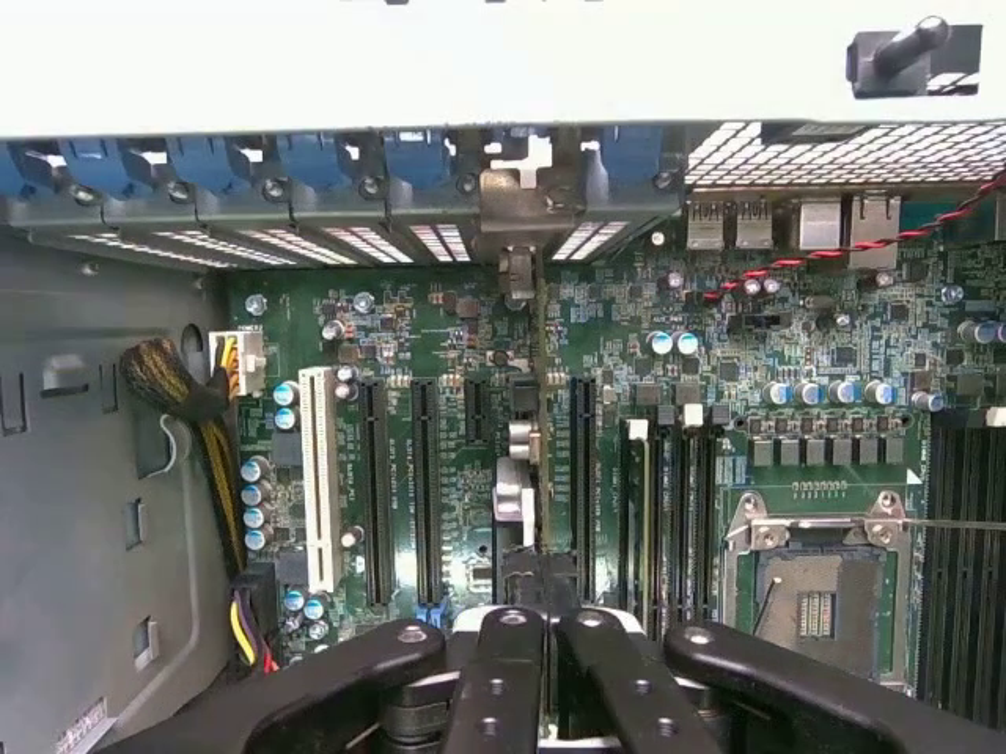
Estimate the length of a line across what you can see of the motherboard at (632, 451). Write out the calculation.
Physical size ≈ 27.6 cm
Endpoints: (241, 437), (931, 463)
Size in the image = √((931 - 241)² + (463 - 437)²) = 690 px
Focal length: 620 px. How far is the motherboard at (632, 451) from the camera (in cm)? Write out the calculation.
Depth = focal length × physical size / size in the image = 620 × 27.6 / 690 = 24.8 cm
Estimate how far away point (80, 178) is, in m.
0.121
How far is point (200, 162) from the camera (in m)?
0.117
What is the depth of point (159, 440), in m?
0.197
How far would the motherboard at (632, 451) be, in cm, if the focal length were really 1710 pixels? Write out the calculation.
Depth = focal length × physical size / size in the image = 1710 × 27.6 / 690 = 68.4 cm
